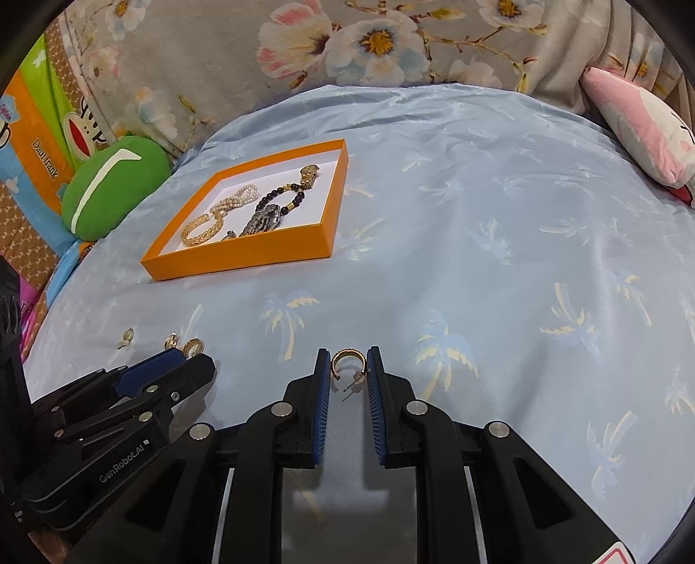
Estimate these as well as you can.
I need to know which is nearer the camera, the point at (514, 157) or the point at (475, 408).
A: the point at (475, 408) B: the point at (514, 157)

A

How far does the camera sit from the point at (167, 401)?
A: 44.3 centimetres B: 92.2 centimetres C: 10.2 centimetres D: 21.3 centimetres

C

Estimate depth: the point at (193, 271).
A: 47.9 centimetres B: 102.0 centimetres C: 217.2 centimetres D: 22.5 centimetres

D

